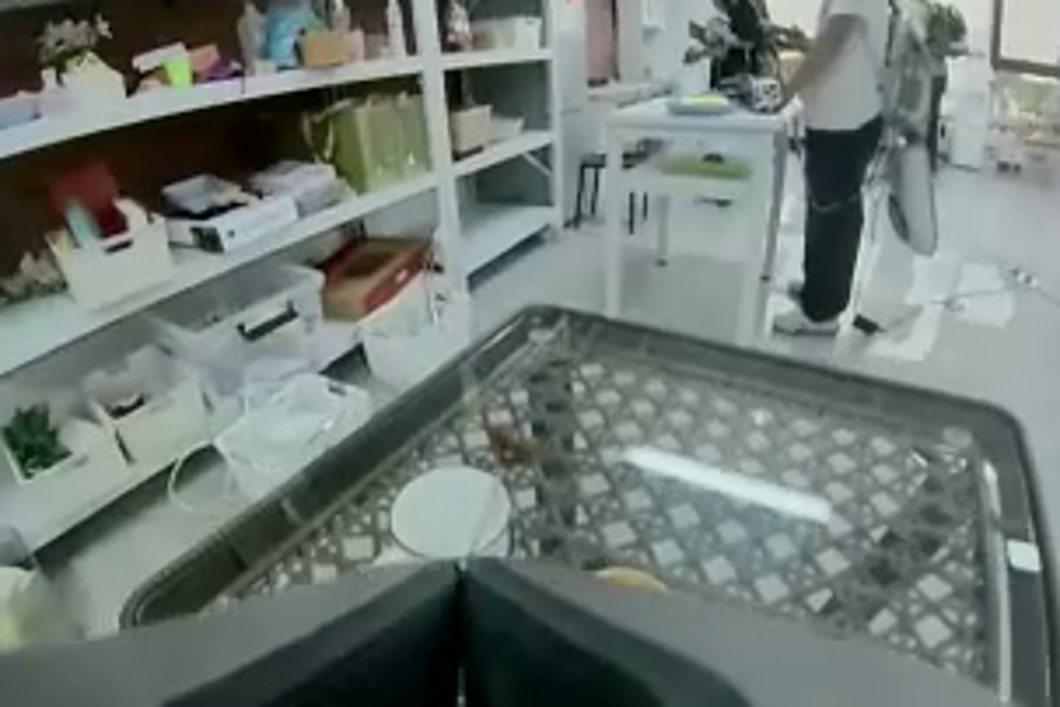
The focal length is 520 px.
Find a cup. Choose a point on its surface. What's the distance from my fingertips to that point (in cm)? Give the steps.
Where the fingertips would meet: at (427, 545), depth ≈ 10.7 cm
Cup: at (449, 512), depth ≈ 31.1 cm
Forward = object depth − fingertip depth = 31.1 − 10.7 = 20.4 cm
Right of the fingertips ≈ 0.0 cm
Down from the fingertips ≈ 7.9 cm
Straight-line distance = √(forward² + right² + down²) = √(20.4² + 0.0² + 7.9²) = 21.9 cm
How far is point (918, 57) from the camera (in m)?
1.23
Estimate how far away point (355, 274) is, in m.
1.99
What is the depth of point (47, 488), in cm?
98.2
